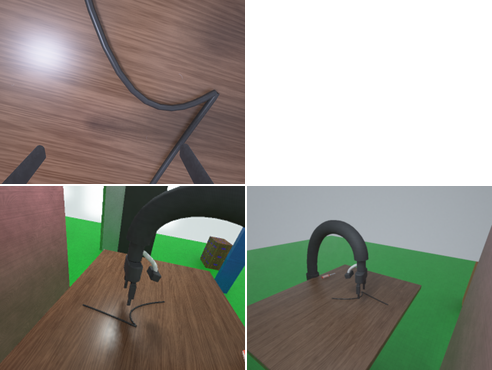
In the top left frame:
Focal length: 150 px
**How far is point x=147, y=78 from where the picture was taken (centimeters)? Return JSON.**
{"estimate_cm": 13.8}

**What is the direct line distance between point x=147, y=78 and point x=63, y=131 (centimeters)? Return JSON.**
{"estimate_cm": 9.8}

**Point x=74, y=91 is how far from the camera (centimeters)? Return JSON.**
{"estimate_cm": 14.0}

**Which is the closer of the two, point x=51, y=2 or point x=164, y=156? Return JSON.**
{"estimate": "point x=51, y=2"}

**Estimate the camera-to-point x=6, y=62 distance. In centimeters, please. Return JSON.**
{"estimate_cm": 13.2}

